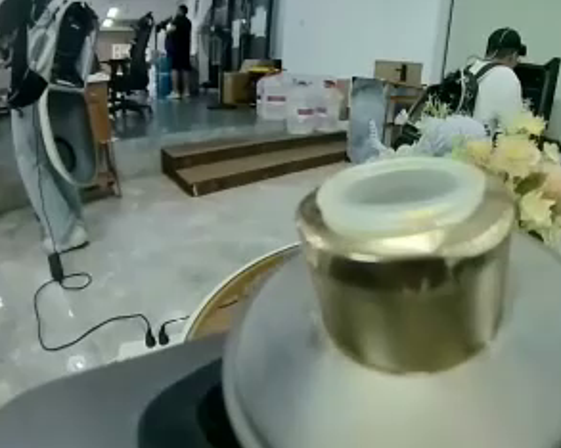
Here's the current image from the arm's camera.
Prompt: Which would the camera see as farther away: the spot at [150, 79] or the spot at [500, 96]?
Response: spot at [150, 79]

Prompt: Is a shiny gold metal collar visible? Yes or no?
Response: Yes.

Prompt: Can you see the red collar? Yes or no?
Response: No.

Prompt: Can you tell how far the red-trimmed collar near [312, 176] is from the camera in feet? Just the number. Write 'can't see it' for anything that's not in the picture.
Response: can't see it

